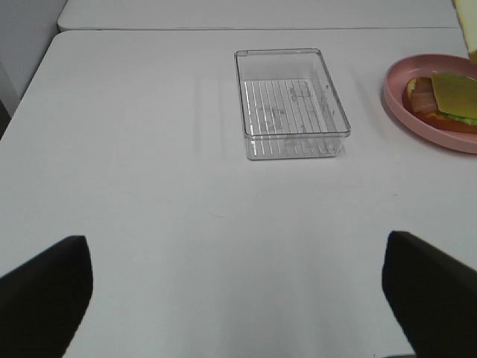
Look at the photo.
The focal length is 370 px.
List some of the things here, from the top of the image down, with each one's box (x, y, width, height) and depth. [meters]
- clear plastic basket: [235, 48, 115, 112], 0.554 m
- pink plate: [383, 54, 94, 100], 0.590 m
- sandwich: [402, 72, 75, 62], 0.520 m

